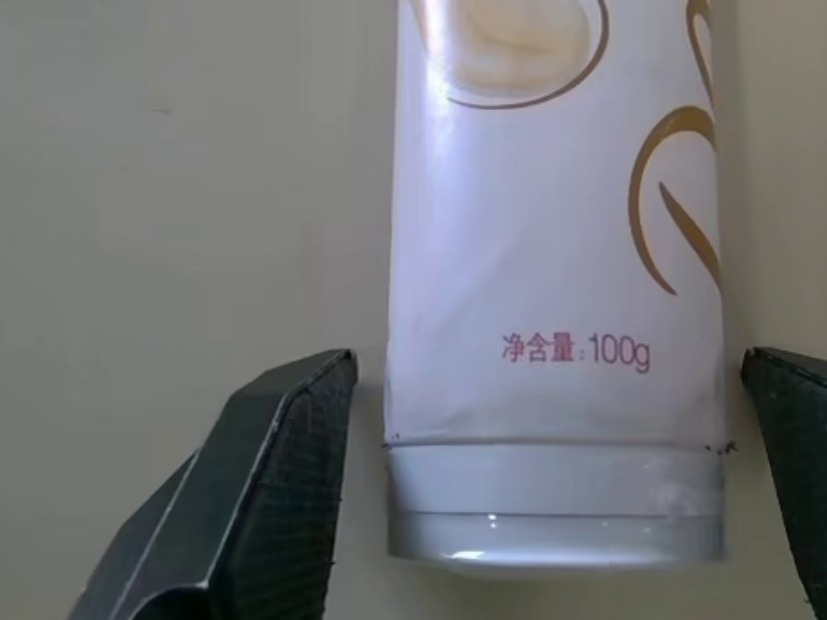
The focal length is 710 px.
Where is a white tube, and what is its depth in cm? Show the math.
Location: (547, 202)
Edges: (392, 224), (718, 224)
Size in the image = 718 − 392 = 326 px
Physical size ≈ 4.2 cm
Depth = focal length × physical size ÷ size in the image = 710 × 4.2 ÷ 326 = 9.1 cm
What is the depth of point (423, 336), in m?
0.086
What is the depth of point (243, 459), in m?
0.068
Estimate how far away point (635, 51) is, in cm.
9.0
